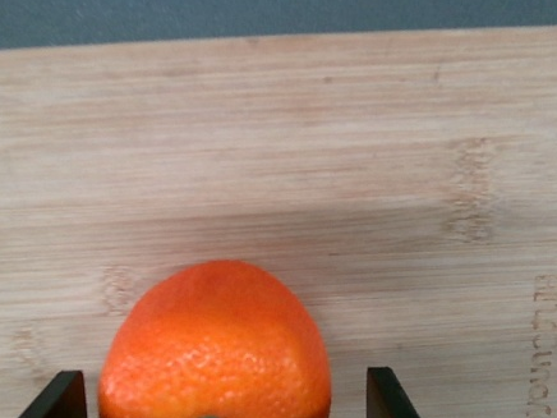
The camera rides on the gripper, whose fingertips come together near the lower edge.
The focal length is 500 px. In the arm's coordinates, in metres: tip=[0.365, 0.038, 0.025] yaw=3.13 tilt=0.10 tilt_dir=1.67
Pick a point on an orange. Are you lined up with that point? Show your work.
Orange: pixel (215, 386)
Spot straight below the gripper: (228, 402)
Error right in the image ~ 0.000 m
Error up in the image ~ 0.028 m
Image right, in the arm's axes = (cos(yaw), sin(yaw)) = (cos(3.13), sin(3.13)) = (-1.000, 0.012)
Image up, in the arm's axes = (-sin(yaw), cos(yaw)) = (-0.012, -1.000)
Move = error right * image right + error up * image up = 0.000 * (-1.000, 0.012) + 0.028 * (-0.012, -1.000) = (0.000, -0.028) m
New position = tip + move = (0.365, 0.038) + (0.000, -0.028) = (0.365, 0.010) m
Length of the move = sqrt(0.000**2 + (-0.028)**2) = 0.028 m
Lined up (within 0.02 m)? 0.028 >= 0.02, so no
